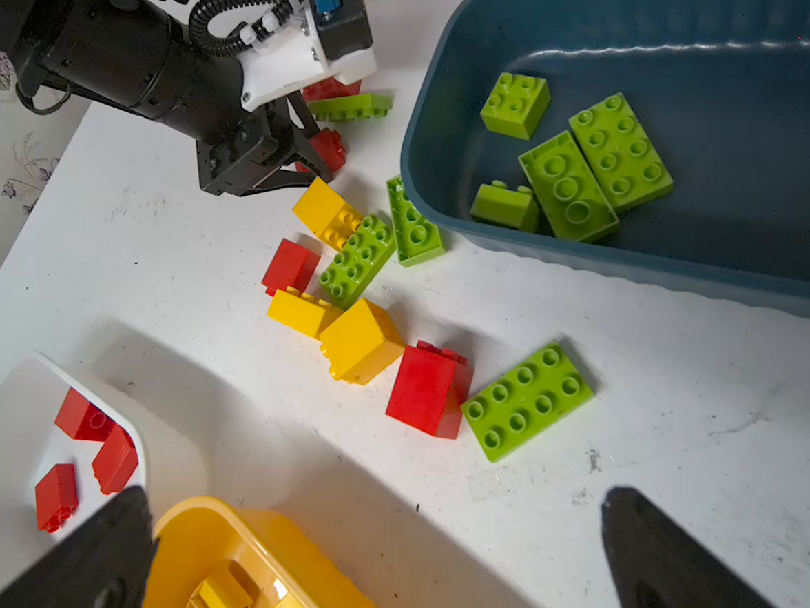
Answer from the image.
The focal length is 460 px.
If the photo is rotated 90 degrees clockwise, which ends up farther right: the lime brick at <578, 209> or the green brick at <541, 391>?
the lime brick
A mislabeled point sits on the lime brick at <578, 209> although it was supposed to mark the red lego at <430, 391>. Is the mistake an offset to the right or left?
right
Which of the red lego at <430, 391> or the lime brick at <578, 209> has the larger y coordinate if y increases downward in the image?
the red lego
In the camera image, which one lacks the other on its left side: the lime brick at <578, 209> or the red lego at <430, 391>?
the red lego
